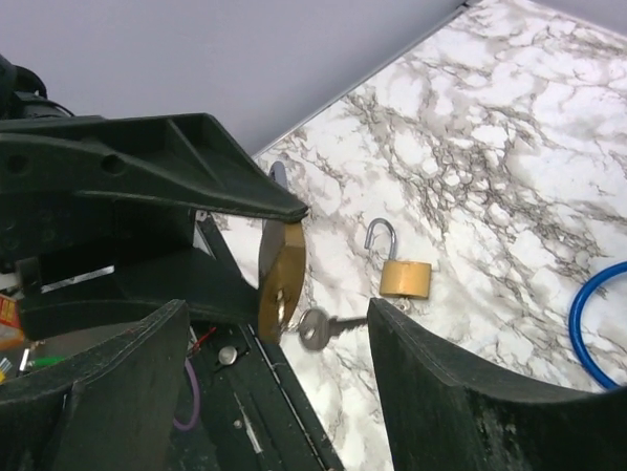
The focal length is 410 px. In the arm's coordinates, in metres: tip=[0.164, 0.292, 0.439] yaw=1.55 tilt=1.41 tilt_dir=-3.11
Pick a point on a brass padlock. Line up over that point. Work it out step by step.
Brass padlock: pixel (407, 278)
Spot straight below the gripper: (410, 437)
Gap right in the picture ≈ 0.028 m
Gap up in the picture ≈ 0.198 m
Picture right, in the arm's axes = (cos(yaw), sin(yaw)) = (cos(1.55), sin(1.55)) = (0.021, 1.000)
Picture up, in the arm's axes = (-sin(yaw), cos(yaw)) = (-1.000, 0.021)
Move = gap right × picture right + gap up × picture up = 0.028 × (0.021, 1.000) + 0.198 × (-1.000, 0.021) = (-0.197, 0.032) m
Target = tip + move = (0.164, 0.292) + (-0.197, 0.032) = (-0.033, 0.324) m
Distance to move = √((-0.197)² + 0.032²) = 0.200 m
Lined up already (within 0.02 m)? 0.200 ≥ 0.02, so no
